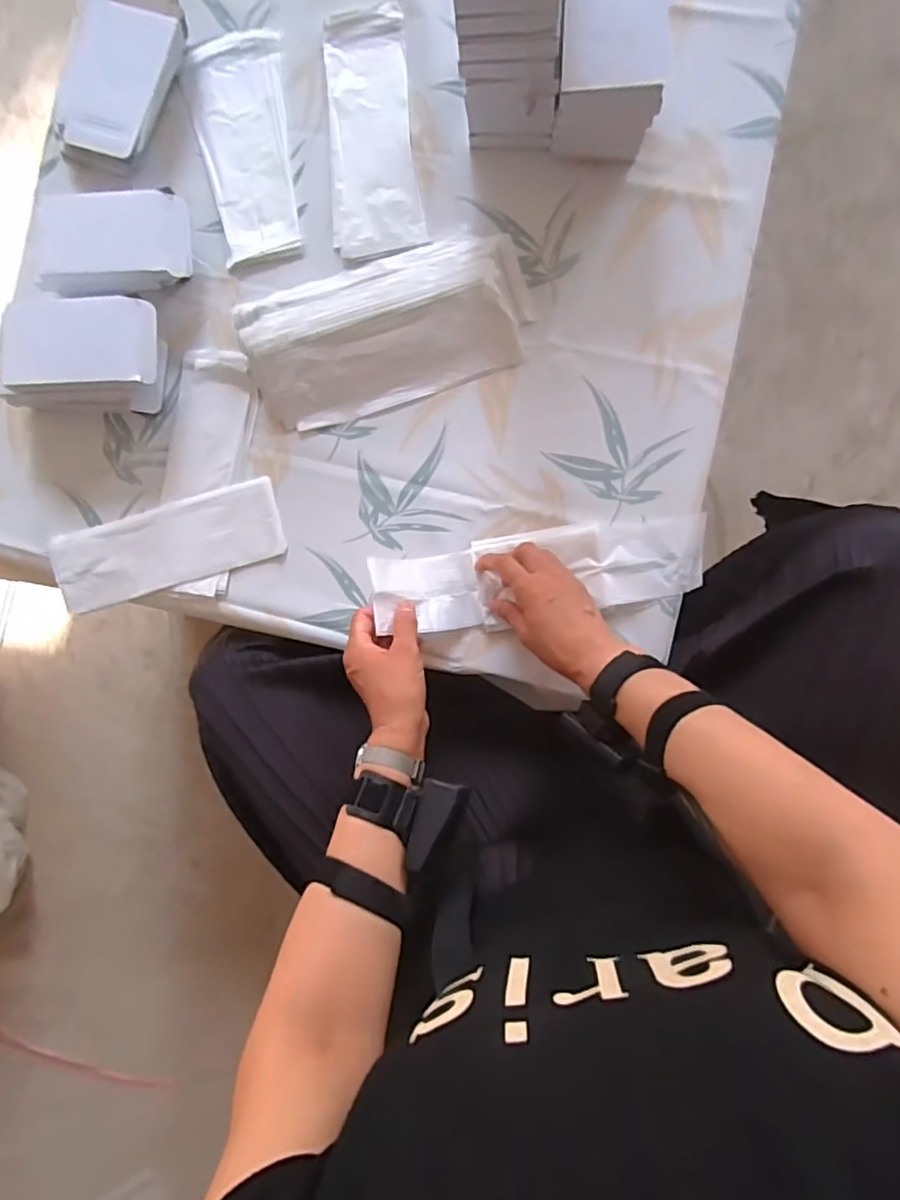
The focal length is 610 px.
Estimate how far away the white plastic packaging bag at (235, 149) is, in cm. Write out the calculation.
Edge pixels: (229, 32), (255, 263)
Actual span ≈ 25.6 cm
Span in pixels = sqrt((255 - 229)^2 + (263 - 32)^2) = 232 px
Depth = focal length * actual span / span in pixels = 610 * 25.6 / 232 = 67.3 cm
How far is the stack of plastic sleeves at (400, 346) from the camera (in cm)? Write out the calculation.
Edge pixels: (254, 377), (526, 288)
Actual span ≈ 29.5 cm
Span in pixels = sqrt((526 - 254)^2 + (377 - 288)^2) = 286 px
Depth = focal length * actual span / span in pixels = 610 * 29.5 / 286 = 62.9 cm
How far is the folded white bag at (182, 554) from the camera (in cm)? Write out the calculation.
Edge pixels: (55, 580), (278, 514)
Actual span ≈ 25.2 cm
Span in pixels = sqrt((278 - 55)^2 + (580 - 514)^2) = 233 px
Depth = focal length * actual span / span in pixels = 610 * 25.2 / 233 = 66.0 cm
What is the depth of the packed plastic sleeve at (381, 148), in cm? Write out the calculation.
Edge pixels: (354, 9), (383, 256)
Actual span ≈ 26.6 cm
Span in pixels = sqrt((383 - 354)^2 + (256 - 9)^2) = 249 px
Depth = focal length * actual span / span in pixels = 610 * 26.6 / 249 = 65.2 cm
